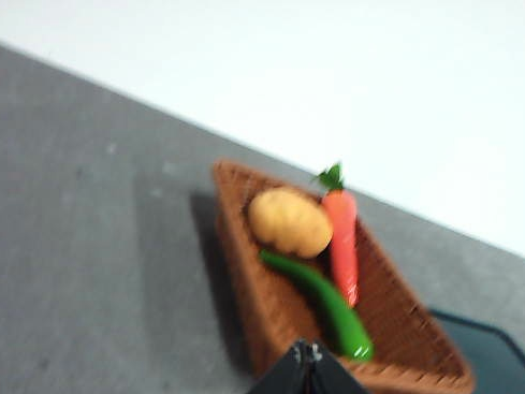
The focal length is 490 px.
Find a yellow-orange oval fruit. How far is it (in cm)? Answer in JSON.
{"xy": [290, 222], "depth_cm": 49.1}
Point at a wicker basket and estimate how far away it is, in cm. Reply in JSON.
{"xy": [268, 311], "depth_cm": 32.3}
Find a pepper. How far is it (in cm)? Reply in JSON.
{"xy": [321, 302], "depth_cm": 44.1}
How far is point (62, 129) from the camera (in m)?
0.522
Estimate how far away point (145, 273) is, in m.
0.395
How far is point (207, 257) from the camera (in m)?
0.462
